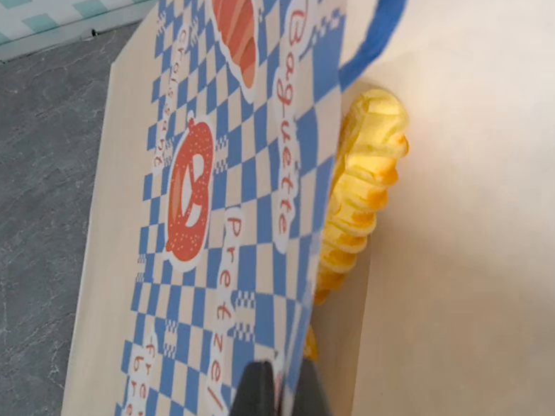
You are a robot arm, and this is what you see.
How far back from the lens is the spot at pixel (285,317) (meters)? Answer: That's 0.090 m.
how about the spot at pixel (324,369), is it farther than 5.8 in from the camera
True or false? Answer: True.
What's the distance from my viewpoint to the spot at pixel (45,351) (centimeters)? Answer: Depth: 41.8 cm.
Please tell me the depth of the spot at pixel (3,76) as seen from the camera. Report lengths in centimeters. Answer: Maybe 48.0 cm.
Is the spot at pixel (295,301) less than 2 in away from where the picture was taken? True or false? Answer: False.
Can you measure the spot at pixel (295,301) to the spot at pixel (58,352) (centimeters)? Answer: Around 38.9 cm, point to point.
